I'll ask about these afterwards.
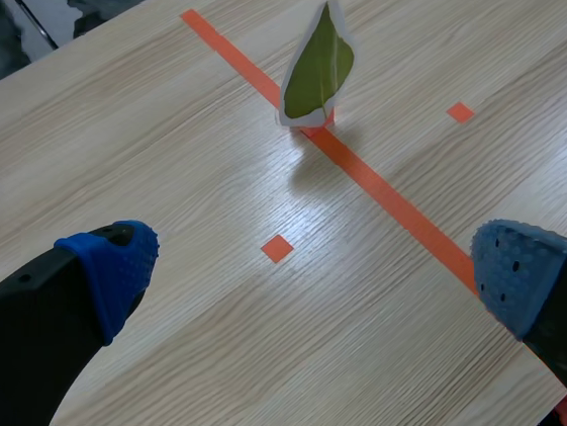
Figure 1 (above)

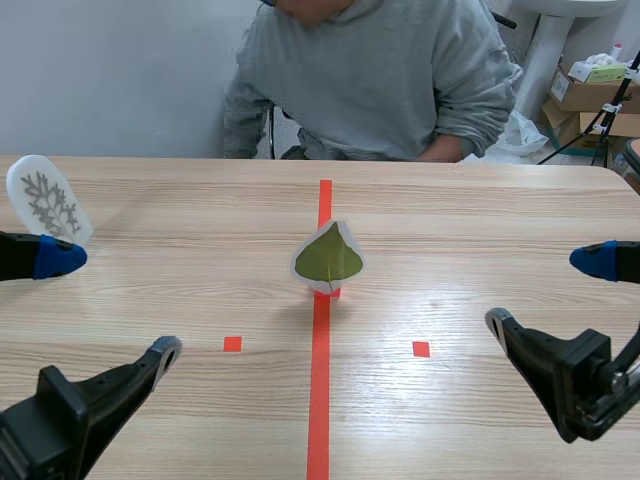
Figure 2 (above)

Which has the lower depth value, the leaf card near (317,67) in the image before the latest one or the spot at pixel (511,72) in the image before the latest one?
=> The leaf card near (317,67) in the image before the latest one is nearer.
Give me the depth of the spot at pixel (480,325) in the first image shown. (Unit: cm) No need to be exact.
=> Around 28 centimeters.
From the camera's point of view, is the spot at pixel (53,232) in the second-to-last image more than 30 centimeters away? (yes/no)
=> Yes.
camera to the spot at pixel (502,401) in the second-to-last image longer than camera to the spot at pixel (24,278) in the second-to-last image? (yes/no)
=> Yes.
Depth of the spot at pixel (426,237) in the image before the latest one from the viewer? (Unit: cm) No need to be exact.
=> 32 centimeters.
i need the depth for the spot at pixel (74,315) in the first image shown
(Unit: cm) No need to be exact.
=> 8 centimeters or so.
